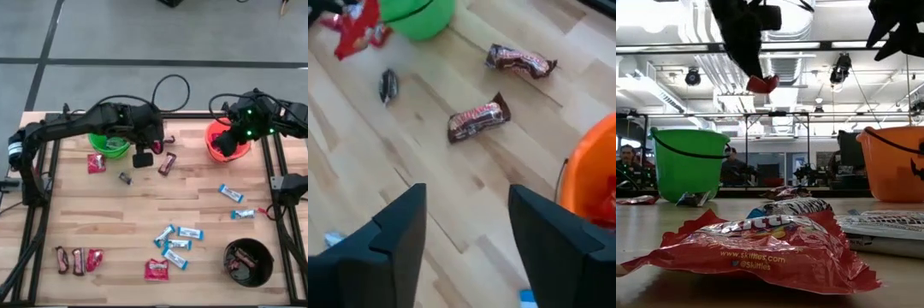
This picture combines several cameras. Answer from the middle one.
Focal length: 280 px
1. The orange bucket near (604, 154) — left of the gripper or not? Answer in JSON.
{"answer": false}
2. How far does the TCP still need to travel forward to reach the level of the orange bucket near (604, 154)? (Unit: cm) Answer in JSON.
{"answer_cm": 13.8}
